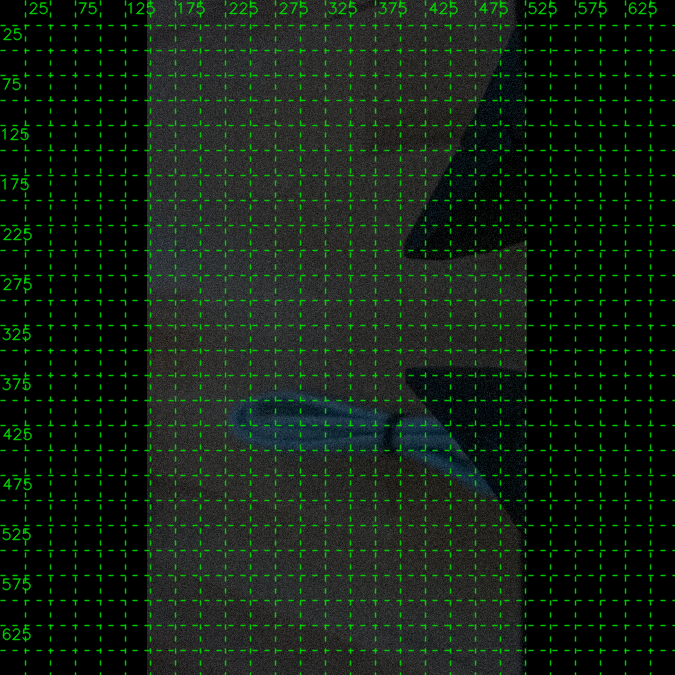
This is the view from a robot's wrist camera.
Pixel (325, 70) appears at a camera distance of fifteen centimetres.
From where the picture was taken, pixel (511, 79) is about six centimetres away.
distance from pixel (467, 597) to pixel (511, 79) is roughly fifteen centimetres
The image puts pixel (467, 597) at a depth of fourteen centimetres.
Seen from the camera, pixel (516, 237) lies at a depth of ten centimetres.
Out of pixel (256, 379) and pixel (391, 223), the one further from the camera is pixel (256, 379).
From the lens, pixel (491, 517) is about thirteen centimetres away.
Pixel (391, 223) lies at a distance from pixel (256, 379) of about eight centimetres.
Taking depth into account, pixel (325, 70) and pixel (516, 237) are nine centimetres apart.
